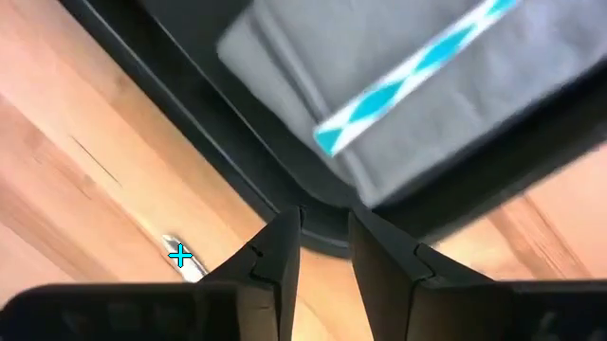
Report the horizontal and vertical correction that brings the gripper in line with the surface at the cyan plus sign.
left: 3.5 inches and down: 2.6 inches

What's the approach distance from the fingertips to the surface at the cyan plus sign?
around 2.8 inches

